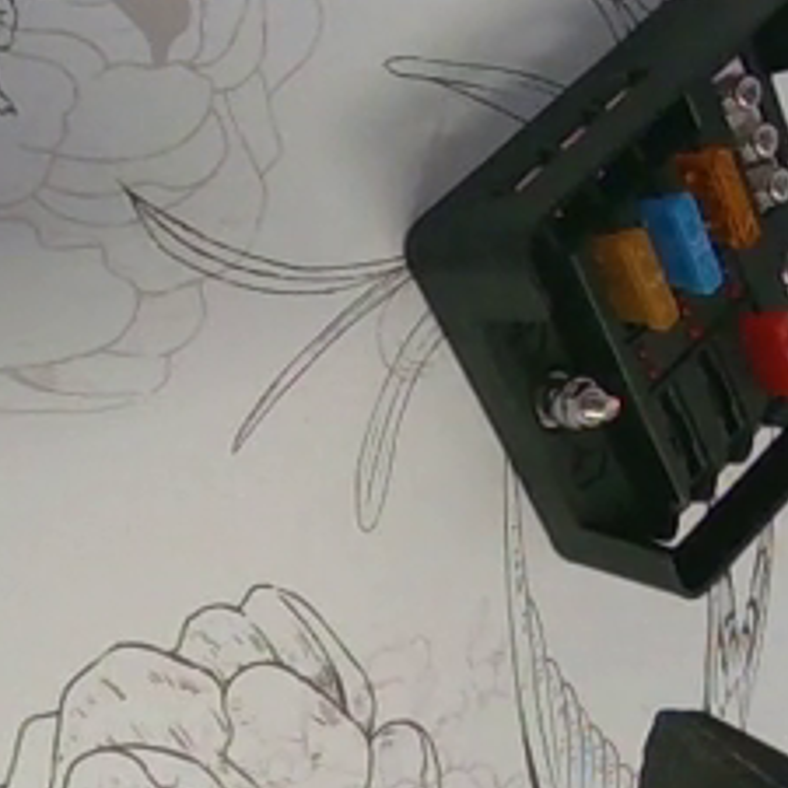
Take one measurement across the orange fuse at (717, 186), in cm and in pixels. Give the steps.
Real size ≈ 2.0 cm
Edge pixels: (701, 153), (748, 247)
Size in pixels = √((748 - 701)² + (247 - 153)²) = 105 px
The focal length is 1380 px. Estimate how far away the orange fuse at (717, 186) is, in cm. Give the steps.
Distance = focal length · real size / size in pixels = 1380 · 2.0 / 105 = 26.3 cm
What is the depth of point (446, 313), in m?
0.252
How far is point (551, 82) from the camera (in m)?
0.259
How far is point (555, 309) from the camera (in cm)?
24.7
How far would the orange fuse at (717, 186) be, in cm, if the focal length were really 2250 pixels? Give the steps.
Distance = focal length · real size / size in pixels = 2250 · 2.0 / 105 = 42.9 cm
